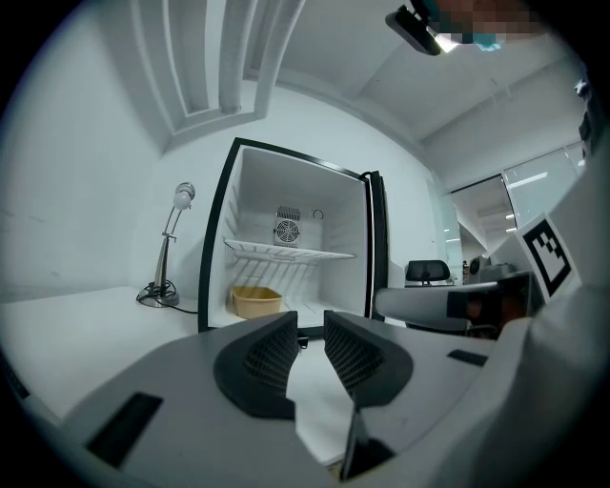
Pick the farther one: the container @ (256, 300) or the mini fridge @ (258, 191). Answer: The mini fridge.
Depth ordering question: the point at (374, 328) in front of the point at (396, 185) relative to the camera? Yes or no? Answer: Yes.
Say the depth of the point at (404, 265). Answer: Approximately 983 millimetres.
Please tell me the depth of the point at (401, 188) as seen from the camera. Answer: Approximately 1155 millimetres.
